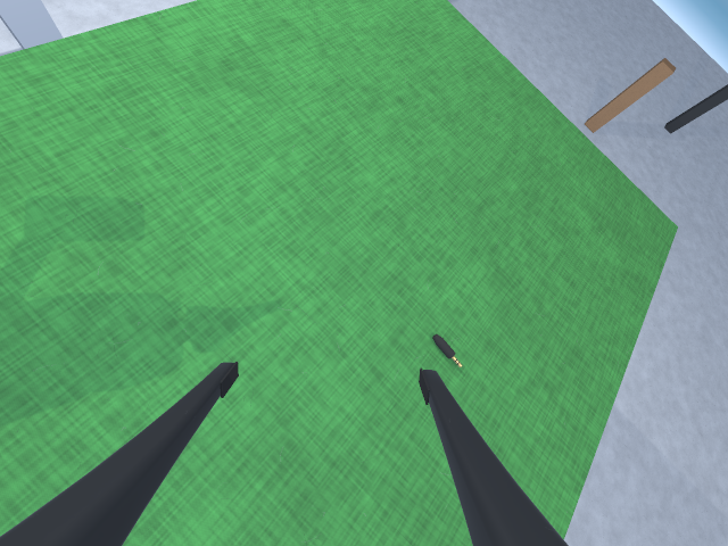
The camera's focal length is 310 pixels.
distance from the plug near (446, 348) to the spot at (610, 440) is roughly 140.1 centimetres
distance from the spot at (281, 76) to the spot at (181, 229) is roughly 21.9 centimetres
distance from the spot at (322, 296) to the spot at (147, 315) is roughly 14.1 centimetres
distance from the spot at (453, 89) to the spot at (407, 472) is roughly 48.3 centimetres
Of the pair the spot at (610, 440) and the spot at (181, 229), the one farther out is the spot at (610, 440).
